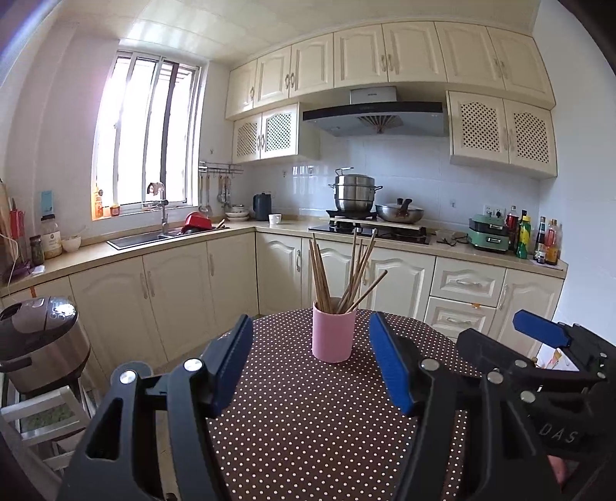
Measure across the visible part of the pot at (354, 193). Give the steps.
Physical size ≈ 30.0 cm
Edge pixels: (341, 215), (361, 174)
Apparent size = √((361 - 341)² + (215 - 174)²) = 46 px
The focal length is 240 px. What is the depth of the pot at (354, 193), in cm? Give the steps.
Distance from the camera = focal length · physical size / apparent size = 240 · 30.0 / 46 = 156.5 cm
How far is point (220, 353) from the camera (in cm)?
8.4
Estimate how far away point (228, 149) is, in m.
1.958
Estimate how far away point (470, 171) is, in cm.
132.1
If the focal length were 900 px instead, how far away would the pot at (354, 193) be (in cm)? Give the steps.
Distance from the camera = focal length · physical size / apparent size = 900 · 30.0 / 46 = 587.0 cm
